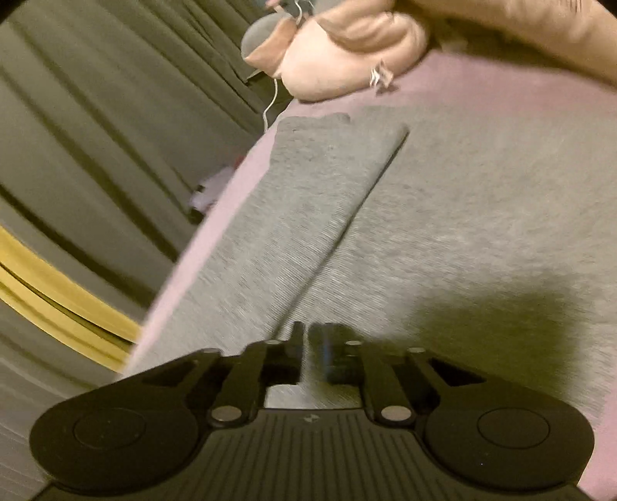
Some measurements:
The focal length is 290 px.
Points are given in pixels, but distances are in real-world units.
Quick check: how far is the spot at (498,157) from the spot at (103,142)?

~111.0 cm.

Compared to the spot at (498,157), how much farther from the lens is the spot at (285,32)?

~14.7 cm.

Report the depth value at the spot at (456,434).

~4.6 cm.

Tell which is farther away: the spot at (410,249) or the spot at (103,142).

The spot at (103,142).

